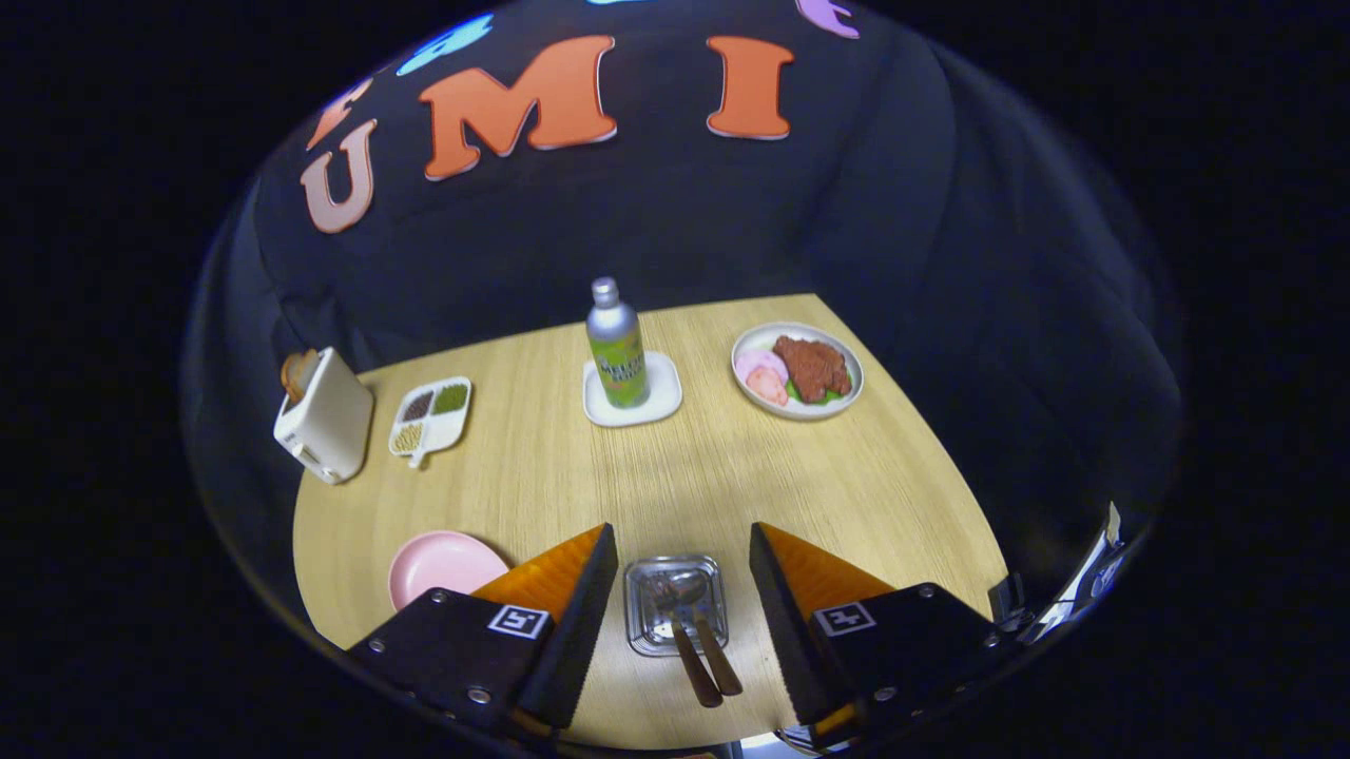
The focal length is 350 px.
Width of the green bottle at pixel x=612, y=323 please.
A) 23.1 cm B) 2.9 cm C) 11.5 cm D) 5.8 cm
D) 5.8 cm

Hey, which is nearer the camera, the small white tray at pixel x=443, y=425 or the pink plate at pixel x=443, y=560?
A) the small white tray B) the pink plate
B) the pink plate

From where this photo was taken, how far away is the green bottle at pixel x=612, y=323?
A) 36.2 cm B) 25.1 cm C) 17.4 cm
A) 36.2 cm

